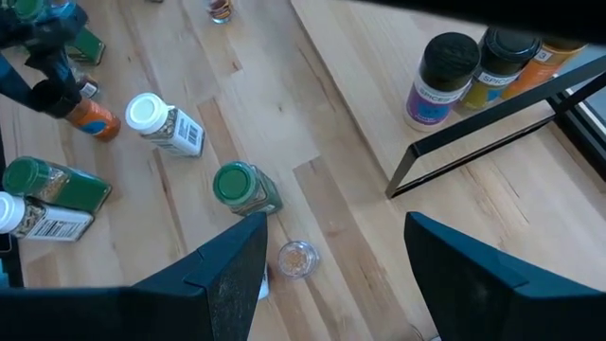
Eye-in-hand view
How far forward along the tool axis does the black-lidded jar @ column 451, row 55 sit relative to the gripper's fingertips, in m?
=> I'd say 0.174 m.
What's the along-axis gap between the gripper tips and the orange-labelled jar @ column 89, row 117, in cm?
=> 31.2 cm or so.
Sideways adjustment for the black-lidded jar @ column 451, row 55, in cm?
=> Should be 10.6 cm right.
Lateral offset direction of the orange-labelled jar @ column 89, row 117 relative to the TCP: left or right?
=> Pretty sure it's left.
